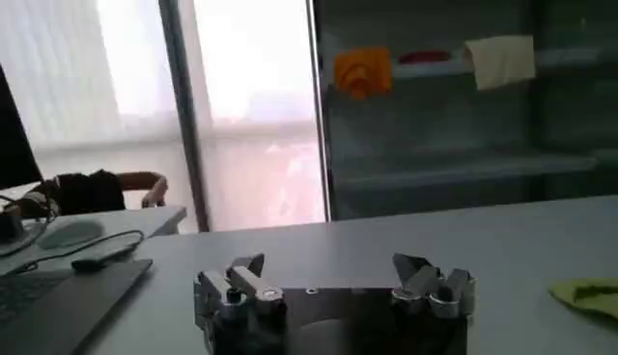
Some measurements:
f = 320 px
> am i right that the surface at (x=354, y=42) is further from camera than the surface at (x=104, y=329)
Options: No | Yes
Yes
> Who's closer to the camera, the surface at (x=86, y=114) or the surface at (x=404, y=98)?
Options: the surface at (x=404, y=98) | the surface at (x=86, y=114)
the surface at (x=404, y=98)
> The surface at (x=491, y=68) — depth?
Options: 1.0 m | 1.4 m | 2.0 m
1.0 m
> How do the surface at (x=519, y=62) and the surface at (x=154, y=32) compare, which is closer to the camera?
Options: the surface at (x=154, y=32) | the surface at (x=519, y=62)
the surface at (x=519, y=62)
